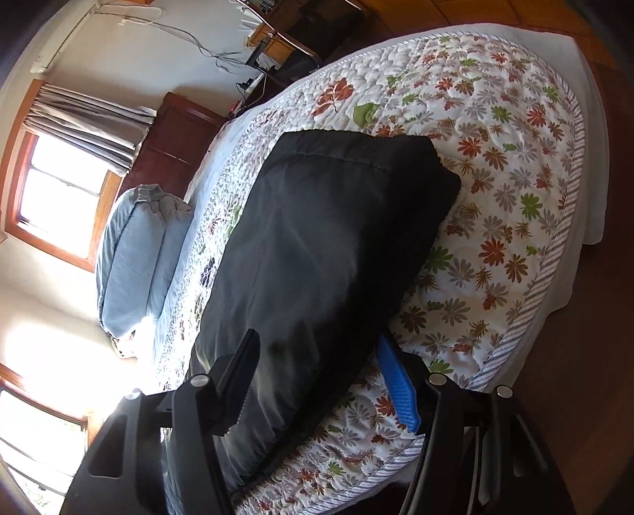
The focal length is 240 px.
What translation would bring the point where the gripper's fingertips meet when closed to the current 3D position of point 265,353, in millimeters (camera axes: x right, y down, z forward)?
(-31, 12, 3)

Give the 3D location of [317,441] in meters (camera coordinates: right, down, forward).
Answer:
(0.001, 0.124, 0.144)

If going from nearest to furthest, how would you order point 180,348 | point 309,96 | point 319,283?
1. point 319,283
2. point 309,96
3. point 180,348

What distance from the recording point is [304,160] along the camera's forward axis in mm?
151

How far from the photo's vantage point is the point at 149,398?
64 mm

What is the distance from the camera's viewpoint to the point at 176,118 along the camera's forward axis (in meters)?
1.35

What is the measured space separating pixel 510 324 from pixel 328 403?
10.8 centimetres

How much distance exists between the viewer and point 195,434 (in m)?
0.05

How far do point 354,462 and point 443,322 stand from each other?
112 millimetres

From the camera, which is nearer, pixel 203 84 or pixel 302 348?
pixel 302 348

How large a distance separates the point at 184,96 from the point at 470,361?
220.1 centimetres

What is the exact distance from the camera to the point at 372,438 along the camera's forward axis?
0.407ft

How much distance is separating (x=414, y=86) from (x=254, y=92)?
5.670 ft

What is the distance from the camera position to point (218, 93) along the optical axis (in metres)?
1.46

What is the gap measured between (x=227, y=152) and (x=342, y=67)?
681mm

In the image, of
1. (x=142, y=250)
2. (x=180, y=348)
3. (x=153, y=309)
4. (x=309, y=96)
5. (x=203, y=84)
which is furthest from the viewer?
(x=203, y=84)

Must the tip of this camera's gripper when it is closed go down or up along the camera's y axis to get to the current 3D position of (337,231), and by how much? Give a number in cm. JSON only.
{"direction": "up", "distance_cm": 5.3}

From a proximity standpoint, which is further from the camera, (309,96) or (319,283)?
(309,96)

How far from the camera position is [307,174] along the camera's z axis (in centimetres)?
13.9

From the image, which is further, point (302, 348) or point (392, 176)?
point (302, 348)

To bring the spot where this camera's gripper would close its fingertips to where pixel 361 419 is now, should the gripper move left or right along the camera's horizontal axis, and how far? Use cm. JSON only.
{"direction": "right", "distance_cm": 2.7}

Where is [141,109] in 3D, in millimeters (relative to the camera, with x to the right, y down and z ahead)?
(-1329, -1211, 1172)

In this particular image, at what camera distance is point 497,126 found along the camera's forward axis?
96 millimetres

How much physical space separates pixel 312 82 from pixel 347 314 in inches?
17.54

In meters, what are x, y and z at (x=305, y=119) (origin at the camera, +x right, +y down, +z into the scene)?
(-0.015, -0.192, 0.269)

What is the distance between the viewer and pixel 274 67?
1297mm

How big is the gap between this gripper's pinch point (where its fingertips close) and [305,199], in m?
0.08
